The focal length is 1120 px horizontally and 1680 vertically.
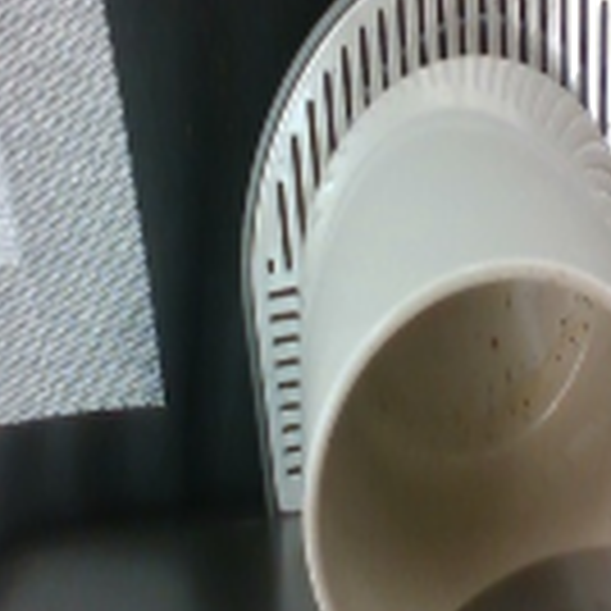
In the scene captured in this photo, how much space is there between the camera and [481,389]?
35.1 centimetres

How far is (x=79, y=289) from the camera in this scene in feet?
1.25

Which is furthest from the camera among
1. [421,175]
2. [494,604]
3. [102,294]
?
[102,294]

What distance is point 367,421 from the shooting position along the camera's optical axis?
344 mm

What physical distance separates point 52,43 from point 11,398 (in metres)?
0.09

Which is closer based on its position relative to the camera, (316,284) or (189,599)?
(316,284)

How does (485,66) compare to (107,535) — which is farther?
(107,535)

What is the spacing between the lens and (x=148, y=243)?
374 millimetres

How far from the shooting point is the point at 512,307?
344mm

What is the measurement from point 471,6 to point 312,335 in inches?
3.10

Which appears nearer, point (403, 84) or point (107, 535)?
point (403, 84)

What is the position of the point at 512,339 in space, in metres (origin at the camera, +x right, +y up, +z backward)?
(0.064, -0.007, -0.347)

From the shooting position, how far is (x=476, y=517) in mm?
341

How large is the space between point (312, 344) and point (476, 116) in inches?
2.40

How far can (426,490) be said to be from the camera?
346mm

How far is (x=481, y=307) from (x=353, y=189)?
0.182 feet

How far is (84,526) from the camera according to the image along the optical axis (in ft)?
1.30

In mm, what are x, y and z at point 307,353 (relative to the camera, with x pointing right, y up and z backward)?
(1, -9, -304)

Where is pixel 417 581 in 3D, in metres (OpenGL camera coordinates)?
(0.032, -0.053, -0.319)

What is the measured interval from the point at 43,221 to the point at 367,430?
0.12m

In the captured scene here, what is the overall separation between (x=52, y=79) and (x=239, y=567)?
121 mm

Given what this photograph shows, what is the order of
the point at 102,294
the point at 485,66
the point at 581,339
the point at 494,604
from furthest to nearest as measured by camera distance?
the point at 102,294, the point at 581,339, the point at 485,66, the point at 494,604

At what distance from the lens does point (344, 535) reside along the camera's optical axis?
29.6 cm
